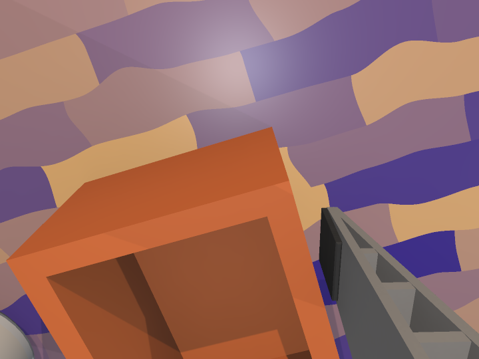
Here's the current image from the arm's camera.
- Vertical offset of the tray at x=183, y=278 w.r.t. gripper axis, end-effector frame.
- Down by 3.2 centimetres.
- Horizontal and vertical move so the jaws point at the spot at x=392, y=152?
- Right by 7.7 centimetres and up by 1.6 centimetres.
- How far is the tray laterally from where the fingertips are?
- Right by 0.4 centimetres.
- With 1 centimetre more along my pointing direction, would I still be short of the tray?
- Yes.
- Estimate the straight-line distance from the gripper tips to the spot at x=328, y=160.
- Around 6.4 centimetres.
